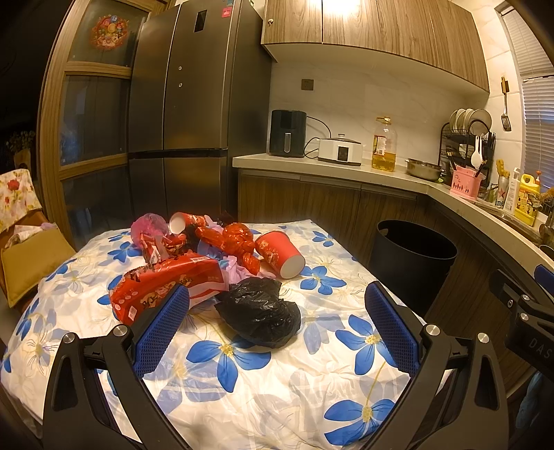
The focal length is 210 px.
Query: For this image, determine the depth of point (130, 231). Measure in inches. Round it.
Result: 21 in
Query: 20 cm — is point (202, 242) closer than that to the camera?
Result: no
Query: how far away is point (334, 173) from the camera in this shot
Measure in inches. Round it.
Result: 37 in
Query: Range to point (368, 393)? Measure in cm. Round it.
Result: 18 cm
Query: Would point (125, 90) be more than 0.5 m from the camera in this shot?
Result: yes
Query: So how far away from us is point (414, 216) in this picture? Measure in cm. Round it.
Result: 91 cm
